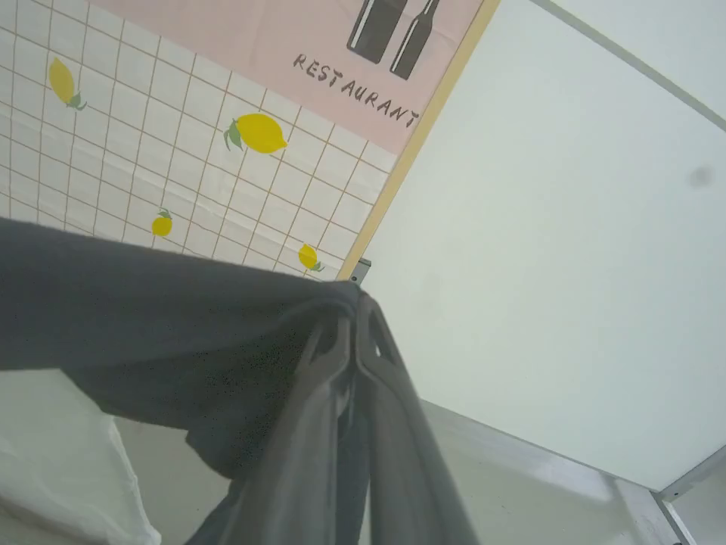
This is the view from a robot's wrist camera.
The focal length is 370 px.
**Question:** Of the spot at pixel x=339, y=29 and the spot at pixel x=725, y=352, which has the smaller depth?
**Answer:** spot at pixel x=339, y=29

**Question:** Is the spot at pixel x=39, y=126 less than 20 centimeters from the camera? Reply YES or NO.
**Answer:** NO

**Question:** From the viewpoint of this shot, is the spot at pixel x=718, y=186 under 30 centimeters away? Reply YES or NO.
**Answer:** NO

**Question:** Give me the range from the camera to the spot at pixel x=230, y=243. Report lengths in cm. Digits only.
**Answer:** 53.4

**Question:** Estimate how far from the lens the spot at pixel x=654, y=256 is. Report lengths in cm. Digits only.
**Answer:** 69.0

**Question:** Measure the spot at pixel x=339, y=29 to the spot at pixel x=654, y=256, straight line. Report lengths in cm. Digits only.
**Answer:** 66.2

